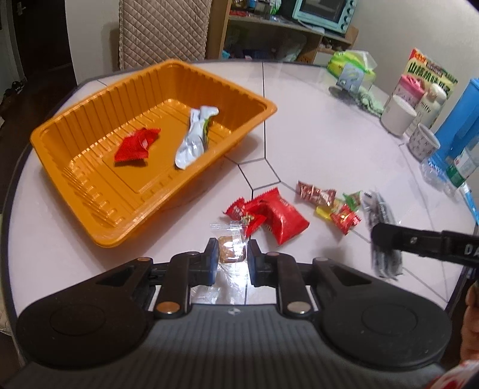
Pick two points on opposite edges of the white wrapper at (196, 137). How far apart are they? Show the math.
Actual span ≈ 3.0 cm
Opposite edges: (186, 134), (207, 141)
Apparent span = √((207 - 186)² + (141 - 134)²) = 22 px
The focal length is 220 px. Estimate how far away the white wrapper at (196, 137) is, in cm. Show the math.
Depth = focal length · actual span / apparent span = 220 · 3.0 / 22 = 30.0 cm
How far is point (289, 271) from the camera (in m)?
0.09
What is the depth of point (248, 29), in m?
1.16
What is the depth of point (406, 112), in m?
0.41
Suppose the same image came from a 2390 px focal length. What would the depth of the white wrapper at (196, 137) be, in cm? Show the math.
Depth = focal length · actual span / apparent span = 2390 · 3.0 / 22 = 325.9 cm
